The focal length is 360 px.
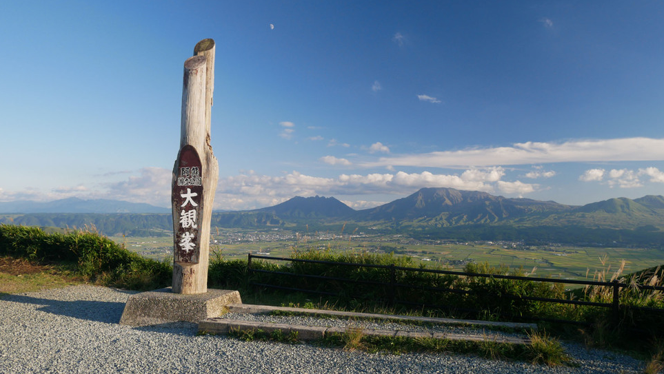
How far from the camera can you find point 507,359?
13.6ft

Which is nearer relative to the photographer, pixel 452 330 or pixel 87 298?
pixel 452 330

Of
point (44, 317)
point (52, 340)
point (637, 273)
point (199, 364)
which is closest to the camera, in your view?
point (199, 364)

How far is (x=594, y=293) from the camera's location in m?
5.99

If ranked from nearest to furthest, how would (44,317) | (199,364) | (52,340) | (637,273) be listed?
1. (199,364)
2. (52,340)
3. (44,317)
4. (637,273)

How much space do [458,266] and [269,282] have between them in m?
4.14

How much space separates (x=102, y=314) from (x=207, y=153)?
339 centimetres

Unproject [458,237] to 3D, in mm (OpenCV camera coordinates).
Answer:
(22518, 9117, 63327)

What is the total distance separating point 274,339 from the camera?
15.6 ft

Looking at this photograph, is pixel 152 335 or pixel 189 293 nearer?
pixel 152 335

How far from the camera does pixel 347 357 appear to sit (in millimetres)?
4167

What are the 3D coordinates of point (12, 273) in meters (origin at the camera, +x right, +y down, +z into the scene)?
(-8.20, 2.23, 9.11)

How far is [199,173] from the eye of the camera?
6.23 metres

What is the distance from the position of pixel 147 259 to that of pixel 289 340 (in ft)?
20.7

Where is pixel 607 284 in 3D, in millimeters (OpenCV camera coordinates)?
(3888, 1389, 5035)

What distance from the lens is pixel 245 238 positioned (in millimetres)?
11983

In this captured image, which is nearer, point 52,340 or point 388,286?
point 52,340

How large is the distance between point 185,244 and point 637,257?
6223 centimetres

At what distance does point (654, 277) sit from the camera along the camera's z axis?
199 inches

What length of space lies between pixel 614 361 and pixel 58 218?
297ft

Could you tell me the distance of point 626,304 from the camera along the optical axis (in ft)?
16.7

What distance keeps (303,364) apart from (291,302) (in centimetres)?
314

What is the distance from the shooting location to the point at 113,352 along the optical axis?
446 centimetres
